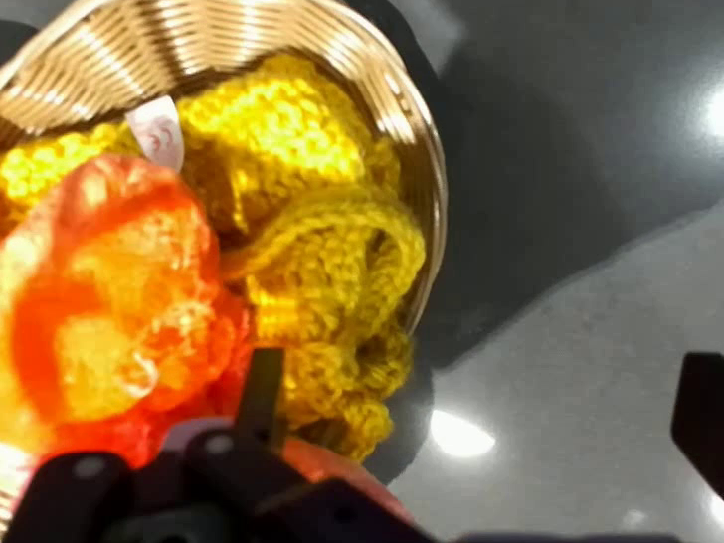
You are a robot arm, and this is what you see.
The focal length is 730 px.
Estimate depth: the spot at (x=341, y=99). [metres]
0.245
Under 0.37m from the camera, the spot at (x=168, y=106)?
yes
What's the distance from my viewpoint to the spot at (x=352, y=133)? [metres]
0.231
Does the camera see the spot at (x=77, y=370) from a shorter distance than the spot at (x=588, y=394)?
yes
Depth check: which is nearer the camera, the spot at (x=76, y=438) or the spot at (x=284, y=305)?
spot at (x=76, y=438)
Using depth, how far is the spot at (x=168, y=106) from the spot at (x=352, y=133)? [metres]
0.058
